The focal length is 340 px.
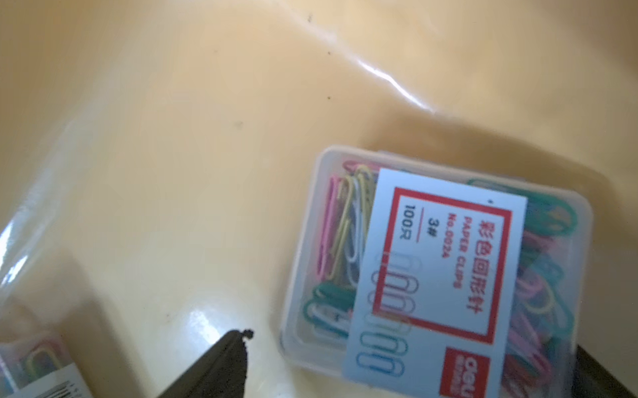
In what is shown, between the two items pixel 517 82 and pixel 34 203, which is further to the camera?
pixel 34 203

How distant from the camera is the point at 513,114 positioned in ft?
0.293

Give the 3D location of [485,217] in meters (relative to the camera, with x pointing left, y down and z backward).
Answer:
(-0.036, 0.004, -0.068)

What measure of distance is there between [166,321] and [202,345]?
0.57 inches

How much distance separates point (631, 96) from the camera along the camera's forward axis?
0.078m

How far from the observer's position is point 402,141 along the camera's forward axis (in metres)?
0.100

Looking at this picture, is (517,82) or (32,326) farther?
(32,326)

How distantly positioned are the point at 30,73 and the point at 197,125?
0.061 metres

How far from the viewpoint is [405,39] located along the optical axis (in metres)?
0.097

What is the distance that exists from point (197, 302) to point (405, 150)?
0.270 ft

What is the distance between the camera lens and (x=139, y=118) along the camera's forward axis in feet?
0.418

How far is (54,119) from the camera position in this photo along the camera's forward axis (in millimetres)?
136

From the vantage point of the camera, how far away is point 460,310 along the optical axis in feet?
0.230

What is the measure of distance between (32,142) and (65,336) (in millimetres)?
63

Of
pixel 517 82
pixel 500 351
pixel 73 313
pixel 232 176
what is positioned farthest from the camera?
pixel 73 313

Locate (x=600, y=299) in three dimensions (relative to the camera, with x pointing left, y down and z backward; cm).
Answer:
(-8.0, 2.7, -8.5)

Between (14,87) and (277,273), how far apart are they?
107mm

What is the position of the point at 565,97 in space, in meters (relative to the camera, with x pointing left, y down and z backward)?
(-0.072, -0.028, -0.084)

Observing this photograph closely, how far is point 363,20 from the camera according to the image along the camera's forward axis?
0.101 meters

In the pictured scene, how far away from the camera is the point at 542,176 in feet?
0.288

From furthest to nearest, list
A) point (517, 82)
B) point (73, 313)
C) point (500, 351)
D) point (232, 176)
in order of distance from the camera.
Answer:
point (73, 313)
point (232, 176)
point (517, 82)
point (500, 351)

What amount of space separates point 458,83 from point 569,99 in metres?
0.033
